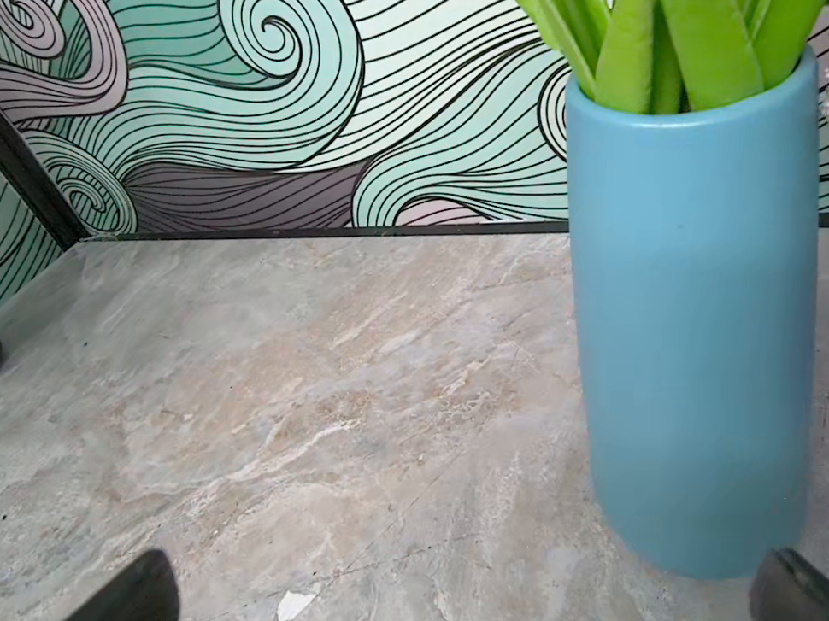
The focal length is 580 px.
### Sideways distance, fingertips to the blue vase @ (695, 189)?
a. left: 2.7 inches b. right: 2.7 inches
b

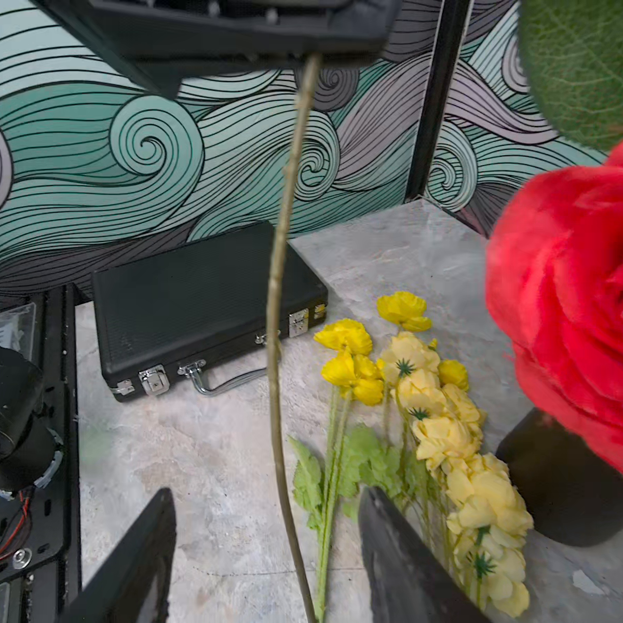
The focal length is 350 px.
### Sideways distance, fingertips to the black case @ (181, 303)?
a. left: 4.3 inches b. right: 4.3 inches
a

